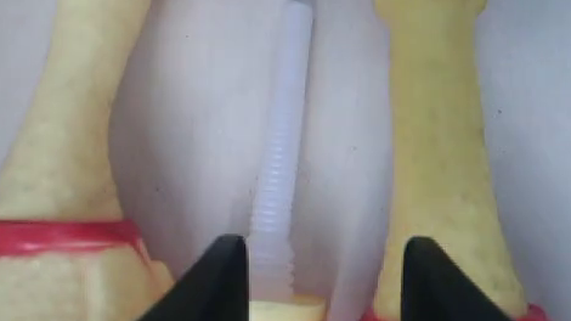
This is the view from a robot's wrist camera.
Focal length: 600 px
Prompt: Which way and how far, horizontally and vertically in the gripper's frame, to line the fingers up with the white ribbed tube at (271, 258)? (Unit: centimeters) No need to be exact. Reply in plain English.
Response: Aligning the claw with the white ribbed tube at (271, 258) in the end effector's frame takes 2 centimeters left and 4 centimeters down.

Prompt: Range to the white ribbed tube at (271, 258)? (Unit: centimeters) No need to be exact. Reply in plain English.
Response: The white ribbed tube at (271, 258) sits about 20 centimeters away.

